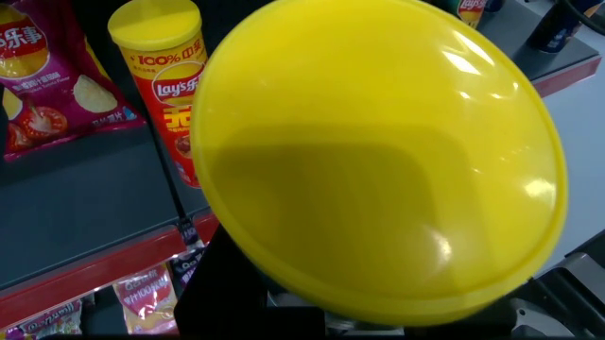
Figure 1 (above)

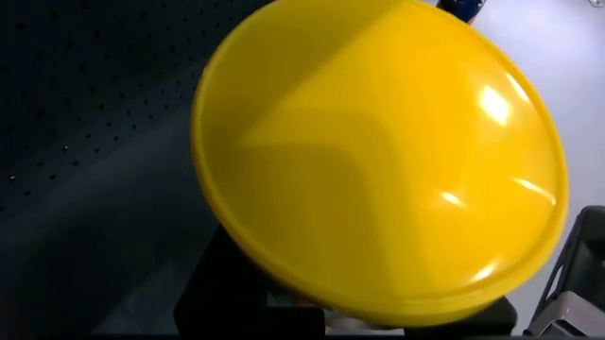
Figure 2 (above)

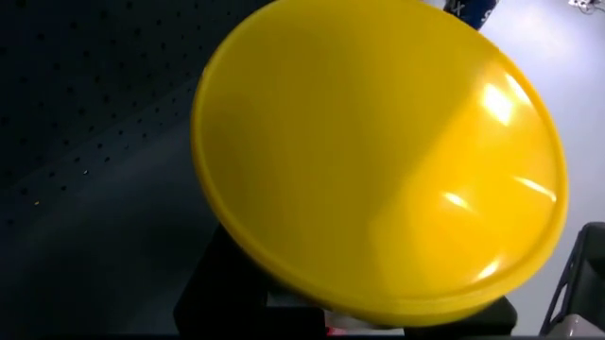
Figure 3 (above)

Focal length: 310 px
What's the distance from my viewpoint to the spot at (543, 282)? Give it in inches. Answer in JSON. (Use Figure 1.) {"estimate_in": 16.8}
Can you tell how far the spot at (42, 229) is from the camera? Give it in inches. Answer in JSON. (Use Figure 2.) {"estimate_in": 12.0}
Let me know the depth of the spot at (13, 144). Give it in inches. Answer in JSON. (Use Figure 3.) {"estimate_in": 10.2}
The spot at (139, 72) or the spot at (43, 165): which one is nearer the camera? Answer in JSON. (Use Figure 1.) {"estimate": "spot at (139, 72)"}
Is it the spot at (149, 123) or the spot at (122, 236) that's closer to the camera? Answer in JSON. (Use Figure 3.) {"estimate": "spot at (122, 236)"}
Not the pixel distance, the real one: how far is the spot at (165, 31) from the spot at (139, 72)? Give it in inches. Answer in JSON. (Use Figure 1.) {"estimate_in": 1.5}
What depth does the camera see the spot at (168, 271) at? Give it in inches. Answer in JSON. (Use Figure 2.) {"estimate_in": 12.0}
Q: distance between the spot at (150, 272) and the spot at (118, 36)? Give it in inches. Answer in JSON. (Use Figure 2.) {"estimate_in": 9.4}
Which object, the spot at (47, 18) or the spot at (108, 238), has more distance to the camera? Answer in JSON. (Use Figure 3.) {"estimate": "spot at (108, 238)"}
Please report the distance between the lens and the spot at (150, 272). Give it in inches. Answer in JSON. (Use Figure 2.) {"estimate_in": 11.9}
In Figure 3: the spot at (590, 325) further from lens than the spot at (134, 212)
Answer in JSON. {"estimate": true}
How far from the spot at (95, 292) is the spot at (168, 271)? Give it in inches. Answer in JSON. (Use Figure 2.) {"estimate_in": 2.5}
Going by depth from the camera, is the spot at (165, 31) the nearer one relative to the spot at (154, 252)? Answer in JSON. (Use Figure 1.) {"estimate": true}
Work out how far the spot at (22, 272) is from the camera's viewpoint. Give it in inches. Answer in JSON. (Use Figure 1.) {"estimate_in": 12.6}
